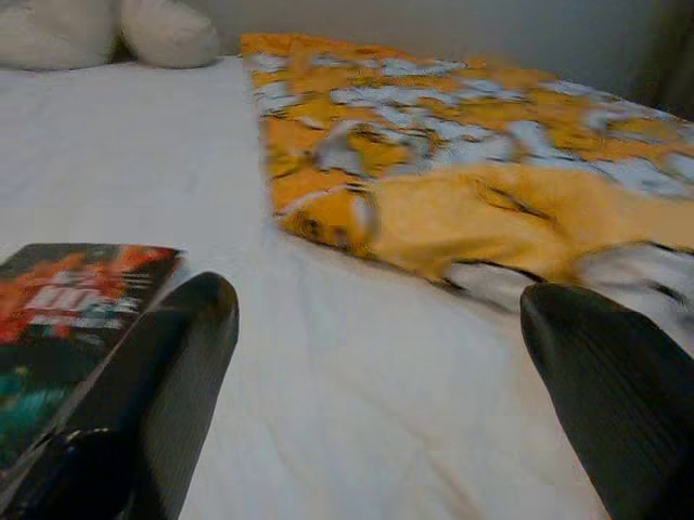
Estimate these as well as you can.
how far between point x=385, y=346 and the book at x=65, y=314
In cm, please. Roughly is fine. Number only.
22
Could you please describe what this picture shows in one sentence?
Two dark gripper fingers reach over a white sheet, with a yellow, orange and grey patterned cloth on the right, a dark book or magazine with a red and orange design on the left, and pale rounded cushion-like objects at the back.
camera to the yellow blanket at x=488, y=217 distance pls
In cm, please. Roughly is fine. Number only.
38
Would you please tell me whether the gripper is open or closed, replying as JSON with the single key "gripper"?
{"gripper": "open"}
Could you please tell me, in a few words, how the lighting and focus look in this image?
Dim lighting, soft and slightly blurry
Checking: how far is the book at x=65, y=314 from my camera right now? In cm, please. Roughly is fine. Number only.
29
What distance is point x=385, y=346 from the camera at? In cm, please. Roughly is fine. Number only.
31
